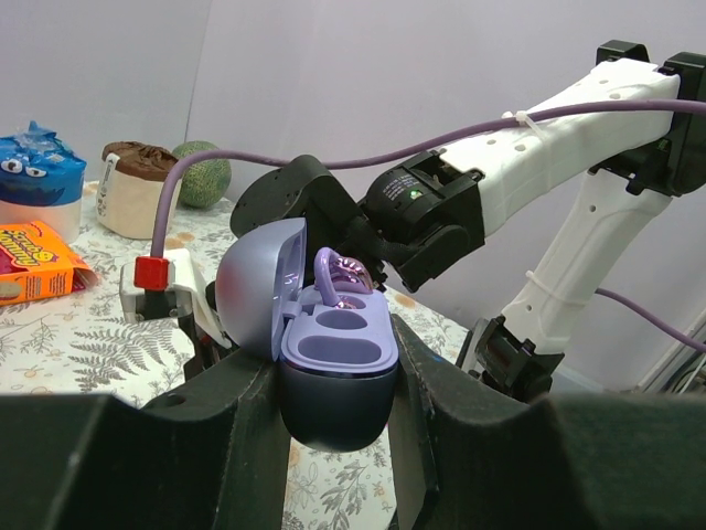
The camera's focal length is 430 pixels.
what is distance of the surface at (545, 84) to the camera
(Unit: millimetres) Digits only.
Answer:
667
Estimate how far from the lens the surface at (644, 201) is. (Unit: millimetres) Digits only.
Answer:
384
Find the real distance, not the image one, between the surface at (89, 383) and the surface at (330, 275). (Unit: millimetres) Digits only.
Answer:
385
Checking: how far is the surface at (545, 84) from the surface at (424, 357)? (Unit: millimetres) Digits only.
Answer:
709
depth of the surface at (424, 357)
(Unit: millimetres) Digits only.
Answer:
100
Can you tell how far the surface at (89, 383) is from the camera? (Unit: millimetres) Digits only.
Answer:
411
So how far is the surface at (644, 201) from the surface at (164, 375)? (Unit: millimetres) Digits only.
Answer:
493
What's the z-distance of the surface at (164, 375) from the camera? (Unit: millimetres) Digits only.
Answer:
450
